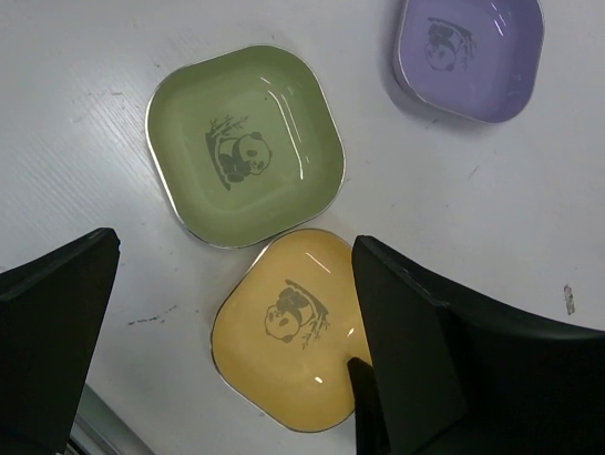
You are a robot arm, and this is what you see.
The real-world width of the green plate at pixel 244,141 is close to 143 mm.
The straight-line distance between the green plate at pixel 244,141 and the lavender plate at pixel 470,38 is 248 mm.
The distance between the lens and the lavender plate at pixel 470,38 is 417 mm.
